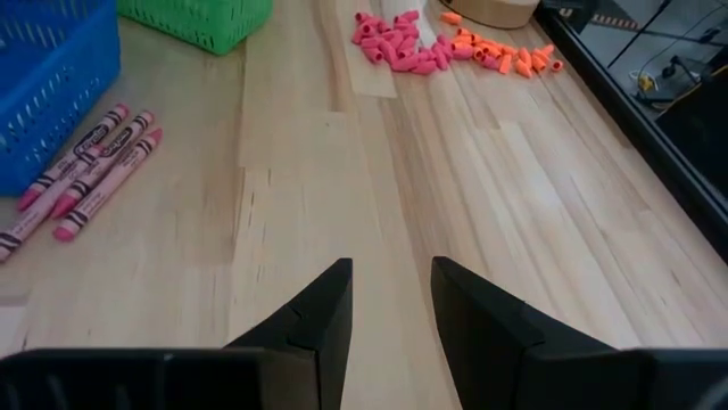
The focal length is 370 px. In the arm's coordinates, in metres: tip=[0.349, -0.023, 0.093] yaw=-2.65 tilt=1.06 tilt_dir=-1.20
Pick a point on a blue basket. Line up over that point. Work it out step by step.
Blue basket: pixel (49, 34)
Where the gripper would land: (338, 369)
Gap right in the image ≈ -0.222 m
Gap up in the image ≈ 0.203 m
Image right, in the arm's axes = (cos(yaw), sin(yaw)) = (cos(-2.65), sin(-2.65)) = (-0.882, -0.472)
Image up, in the arm's axes = (-sin(yaw), cos(yaw)) = (0.472, -0.882)
Move = gap right * image right + gap up * image up = -0.222 * (-0.882, -0.472) + 0.203 * (0.472, -0.882) = (0.292, -0.074) m
Target = tip + move = (0.349, -0.023) + (0.292, -0.074) = (0.641, -0.097) m
Length of the move = sqrt(0.292^2 + (-0.074)^2) = 0.301 m
Lined up already (within 0.02 m)? 0.301 >= 0.02, so no
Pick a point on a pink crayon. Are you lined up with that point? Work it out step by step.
Pink crayon: pixel (82, 214)
Where the gripper would land: (338, 369)
Gap right in the image ≈ -0.147 m
Gap up in the image ≈ 0.067 m
Image right, in the arm's axes = (cos(yaw), sin(yaw)) = (cos(-2.65), sin(-2.65)) = (-0.882, -0.472)
Image up, in the arm's axes = (-sin(yaw), cos(yaw)) = (0.472, -0.882)
Move = gap right * image right + gap up * image up = -0.147 * (-0.882, -0.472) + 0.067 * (0.472, -0.882) = (0.161, 0.010) m
Target = tip + move = (0.349, -0.023) + (0.161, 0.010) = (0.510, -0.013) m
Length of the move = sqrt(0.161^2 + 0.010^2) = 0.161 m
Lined up (within 0.02 m)? 0.161 >= 0.02, so no
